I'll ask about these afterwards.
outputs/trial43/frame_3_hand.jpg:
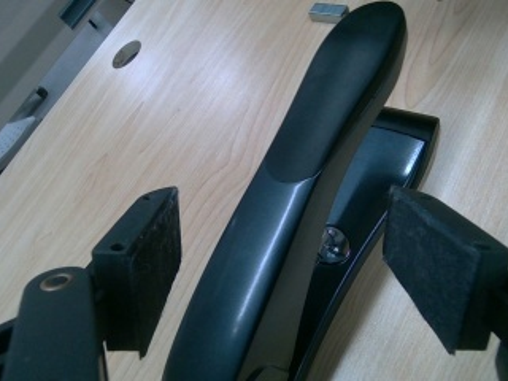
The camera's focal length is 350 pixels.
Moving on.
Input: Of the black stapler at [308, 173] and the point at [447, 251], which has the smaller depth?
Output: Of the point at [447, 251] and the black stapler at [308, 173], the one nearer the lens is the point at [447, 251].
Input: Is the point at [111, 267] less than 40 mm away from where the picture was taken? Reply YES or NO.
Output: NO.
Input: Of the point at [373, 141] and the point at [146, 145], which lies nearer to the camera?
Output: Out of the point at [373, 141] and the point at [146, 145], closest to the camera is the point at [373, 141].
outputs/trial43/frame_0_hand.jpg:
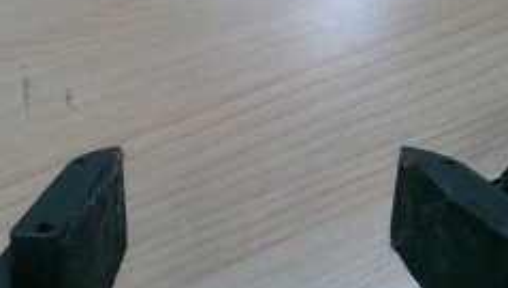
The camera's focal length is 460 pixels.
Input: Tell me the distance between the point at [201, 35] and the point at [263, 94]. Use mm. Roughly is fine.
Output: Between the point at [201, 35] and the point at [263, 94], the distance is 57 mm.
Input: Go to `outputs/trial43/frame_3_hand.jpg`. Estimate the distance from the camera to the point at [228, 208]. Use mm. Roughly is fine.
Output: The point at [228, 208] sits 267 mm from the camera.
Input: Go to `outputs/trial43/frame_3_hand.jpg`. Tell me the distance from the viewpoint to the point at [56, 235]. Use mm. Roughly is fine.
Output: Looking through the camera, the point at [56, 235] is about 346 mm away.
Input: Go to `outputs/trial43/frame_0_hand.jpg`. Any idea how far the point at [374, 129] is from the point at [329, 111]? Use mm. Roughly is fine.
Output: A straight line from the point at [374, 129] to the point at [329, 111] would be 21 mm long.
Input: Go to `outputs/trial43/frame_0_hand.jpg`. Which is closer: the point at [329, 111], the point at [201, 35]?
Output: Checking the point at [329, 111] against the point at [201, 35], the one with less depth is the point at [329, 111].
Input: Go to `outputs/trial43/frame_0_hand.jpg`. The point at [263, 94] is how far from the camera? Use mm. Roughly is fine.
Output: The point at [263, 94] appears at a camera distance of 218 mm.
